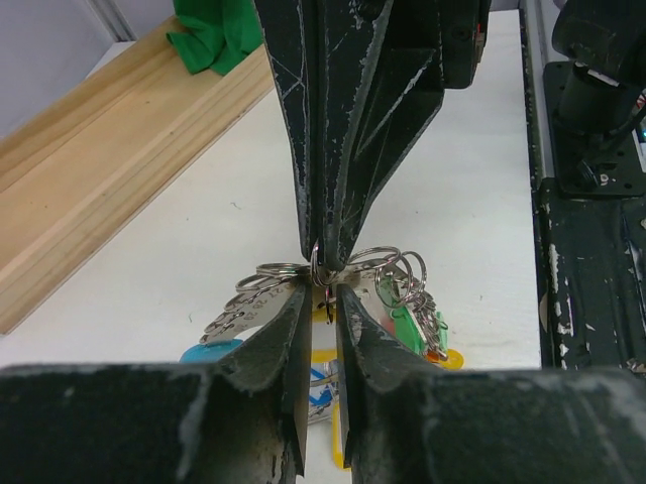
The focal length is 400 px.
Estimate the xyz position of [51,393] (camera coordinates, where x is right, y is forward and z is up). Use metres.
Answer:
(-0.023, 0.032, -0.013)

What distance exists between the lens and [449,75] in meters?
0.142

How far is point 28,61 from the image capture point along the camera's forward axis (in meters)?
0.619

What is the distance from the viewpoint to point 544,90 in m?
0.440

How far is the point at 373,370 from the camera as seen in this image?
7.2cm

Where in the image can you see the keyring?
[316,266]

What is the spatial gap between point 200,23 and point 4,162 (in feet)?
1.106

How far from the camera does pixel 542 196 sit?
0.374 metres

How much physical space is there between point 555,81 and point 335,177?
443mm

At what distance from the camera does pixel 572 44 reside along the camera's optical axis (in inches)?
12.69

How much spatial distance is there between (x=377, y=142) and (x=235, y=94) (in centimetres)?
42.0

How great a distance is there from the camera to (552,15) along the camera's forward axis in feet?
1.701

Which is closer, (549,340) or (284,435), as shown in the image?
(284,435)

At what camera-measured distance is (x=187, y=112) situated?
1.538ft

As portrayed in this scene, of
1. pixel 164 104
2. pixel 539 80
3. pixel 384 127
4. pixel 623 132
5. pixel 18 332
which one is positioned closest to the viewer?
pixel 384 127

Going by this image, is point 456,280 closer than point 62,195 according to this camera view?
Yes

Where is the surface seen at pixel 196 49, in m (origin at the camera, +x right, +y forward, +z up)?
(-0.204, 0.600, 0.294)

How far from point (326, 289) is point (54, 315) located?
0.397 metres
